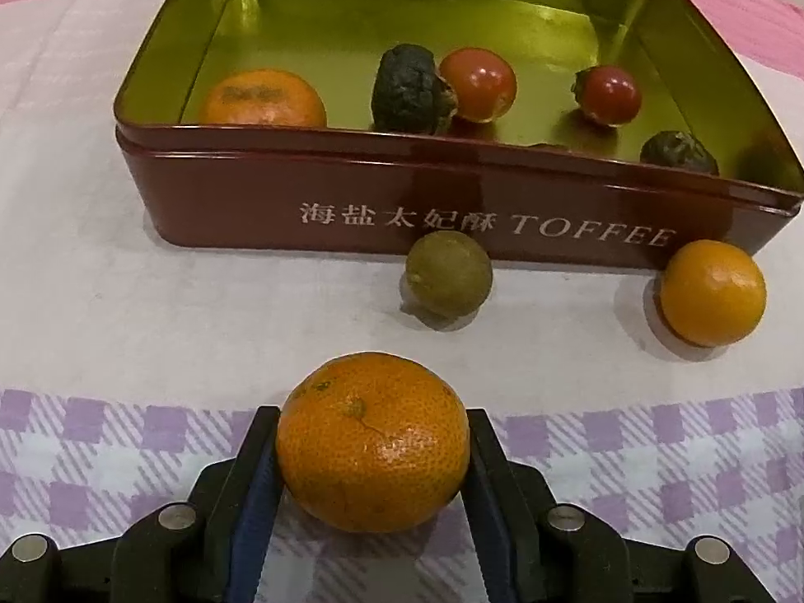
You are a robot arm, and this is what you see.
Operator: how wide the larger orange located at x=373, y=431 is (millimetres)? Reply in plain English.
Robot: That'd be about 40 millimetres.
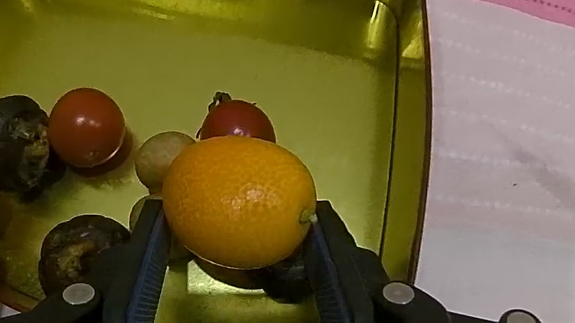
Operator: how wide the orange located at x=239, y=196 is (millimetres)? Reply in plain English.
Robot: That'd be about 39 millimetres.
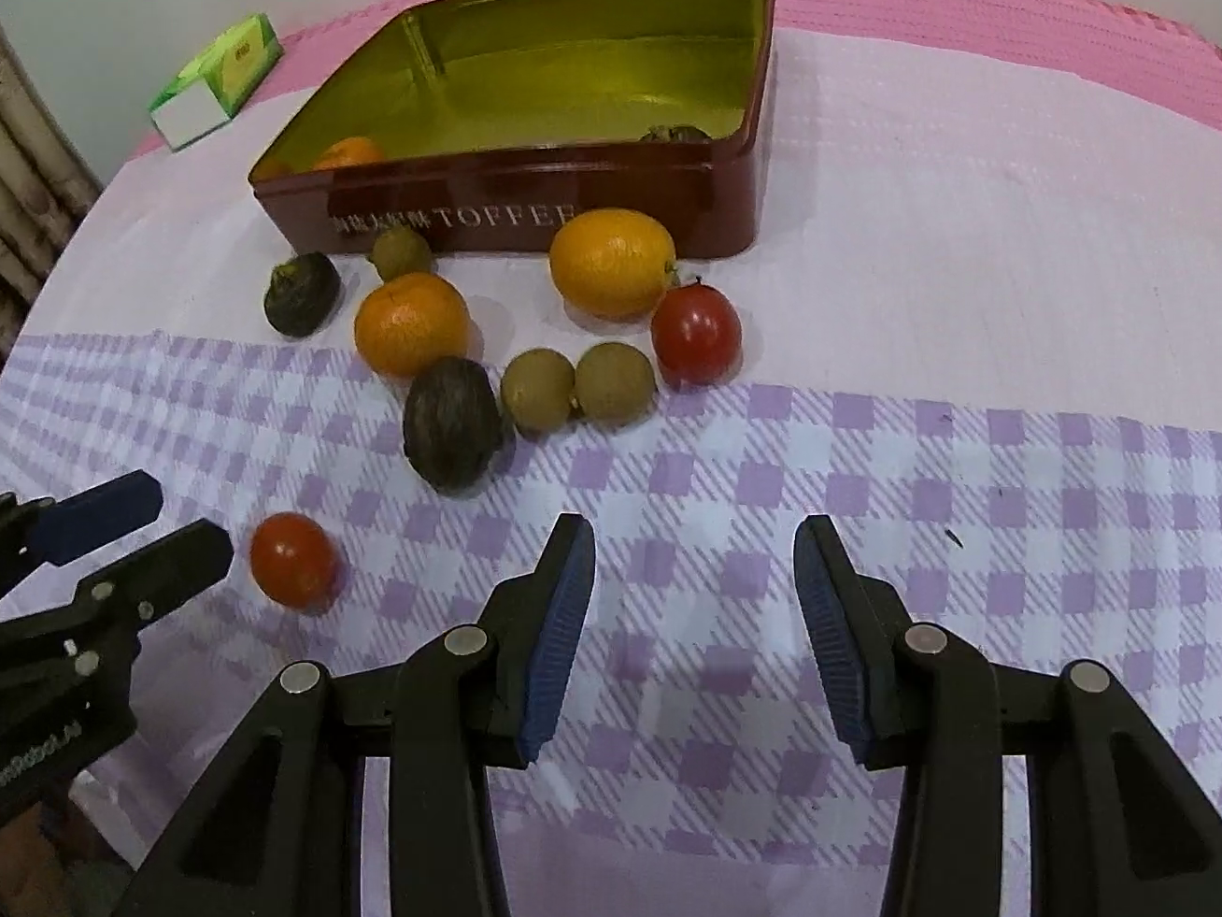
Operator: how wide the red tomato located at x=693, y=327 is (millimetres)? Reply in plain English.
Robot: That'd be about 26 millimetres.
